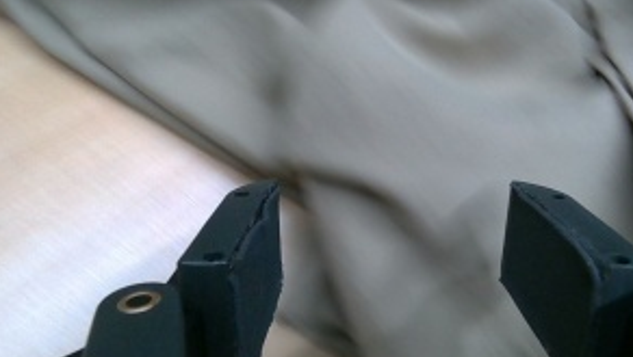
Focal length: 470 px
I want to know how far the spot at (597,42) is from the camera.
188 mm
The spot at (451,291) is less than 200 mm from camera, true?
Yes
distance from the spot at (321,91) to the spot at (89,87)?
77 mm
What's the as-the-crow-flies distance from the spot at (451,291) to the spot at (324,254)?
36 mm
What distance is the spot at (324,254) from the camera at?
131 mm
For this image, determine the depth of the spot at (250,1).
174 mm
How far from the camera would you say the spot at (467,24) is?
181 mm
